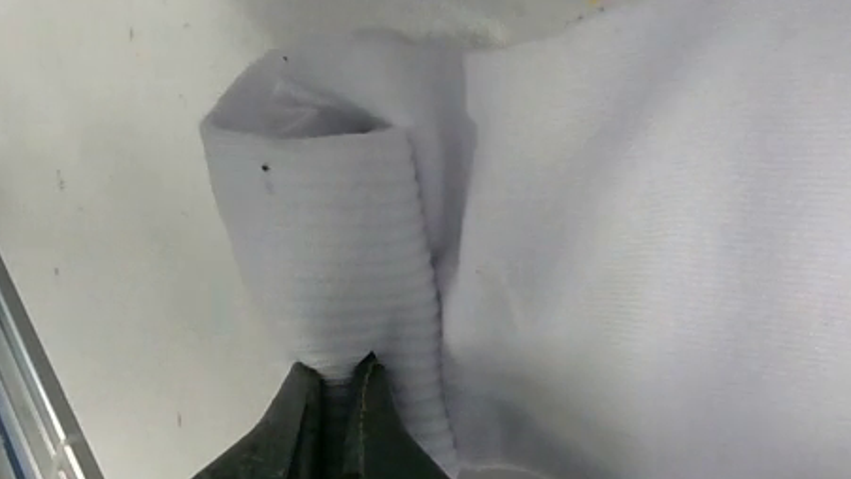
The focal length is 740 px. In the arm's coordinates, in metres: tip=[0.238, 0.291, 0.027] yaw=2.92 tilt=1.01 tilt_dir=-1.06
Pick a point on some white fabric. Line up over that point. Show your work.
White fabric: at (691, 238)
Where the gripper would land: (413, 358)
Error right in the image ≈ 0.059 m
Error up in the image ≈ 0.033 m
Image right, in the arm's axes = (cos(yaw), sin(yaw)) = (cos(2.92), sin(2.92)) = (-0.976, 0.220)
Image up, in the arm's axes = (-sin(yaw), cos(yaw)) = (-0.220, -0.976)
Move = error right × image right + error up × image up = 0.059 × (-0.976, 0.220) + 0.033 × (-0.220, -0.976) = (-0.065, -0.019) m
Target = tip + move = (0.238, 0.291) + (-0.065, -0.019) = (0.173, 0.272) m
Length of the move = √((-0.065)² + (-0.019)²) = 0.068 m
Lined up before the move (within 0.02 m)? 0.068 ≥ 0.02, so no
